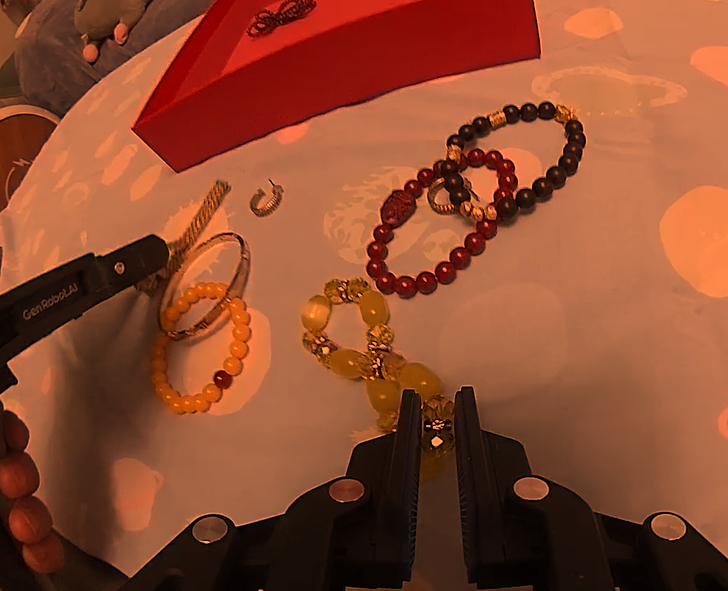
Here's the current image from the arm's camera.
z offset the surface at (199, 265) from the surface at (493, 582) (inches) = 6.3
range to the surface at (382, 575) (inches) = 2.5
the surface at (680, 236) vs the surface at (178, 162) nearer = surface at (680, 236)
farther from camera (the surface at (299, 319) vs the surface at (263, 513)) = surface at (299, 319)
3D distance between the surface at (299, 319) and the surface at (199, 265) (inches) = 3.1
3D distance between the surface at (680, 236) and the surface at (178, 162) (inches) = 11.1
